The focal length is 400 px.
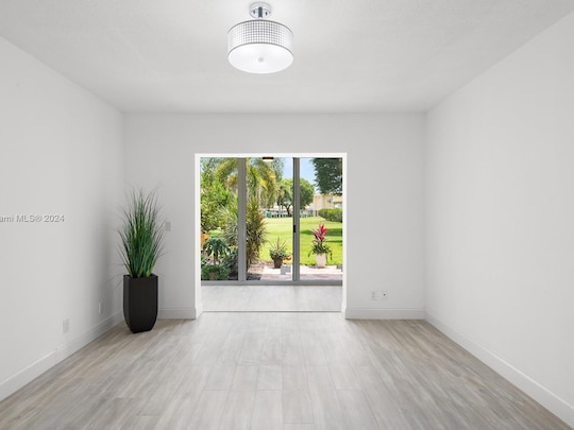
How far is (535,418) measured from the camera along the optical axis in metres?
2.64

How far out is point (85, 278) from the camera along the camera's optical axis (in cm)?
396

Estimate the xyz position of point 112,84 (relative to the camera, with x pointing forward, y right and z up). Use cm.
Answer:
(384, -173, 129)

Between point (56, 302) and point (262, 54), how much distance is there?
2.77 m

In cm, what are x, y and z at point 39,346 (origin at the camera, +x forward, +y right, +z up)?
(318, -205, -109)

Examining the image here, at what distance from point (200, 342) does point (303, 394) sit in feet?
5.08

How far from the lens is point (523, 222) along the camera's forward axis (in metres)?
3.11

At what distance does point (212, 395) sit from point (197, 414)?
0.28m

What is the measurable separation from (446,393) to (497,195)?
5.49ft

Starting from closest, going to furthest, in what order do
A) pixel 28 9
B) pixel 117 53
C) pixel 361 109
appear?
1. pixel 28 9
2. pixel 117 53
3. pixel 361 109

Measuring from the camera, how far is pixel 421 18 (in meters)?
2.65

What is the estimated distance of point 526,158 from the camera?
3074 millimetres

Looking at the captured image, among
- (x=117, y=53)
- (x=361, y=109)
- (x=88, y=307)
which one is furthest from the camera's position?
(x=361, y=109)

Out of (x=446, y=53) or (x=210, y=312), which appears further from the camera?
(x=210, y=312)

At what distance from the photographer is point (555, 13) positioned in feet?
8.58

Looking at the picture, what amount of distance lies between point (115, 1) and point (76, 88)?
1.79m

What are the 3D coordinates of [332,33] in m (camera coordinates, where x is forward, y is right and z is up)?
(2.84, 0.32, 1.29)

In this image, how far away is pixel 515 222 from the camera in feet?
10.6

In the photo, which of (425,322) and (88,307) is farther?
(425,322)

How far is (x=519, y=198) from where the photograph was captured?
316 centimetres

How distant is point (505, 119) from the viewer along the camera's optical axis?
11.0 ft

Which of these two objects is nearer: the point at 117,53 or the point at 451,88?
the point at 117,53

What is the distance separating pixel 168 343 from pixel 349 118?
342 cm
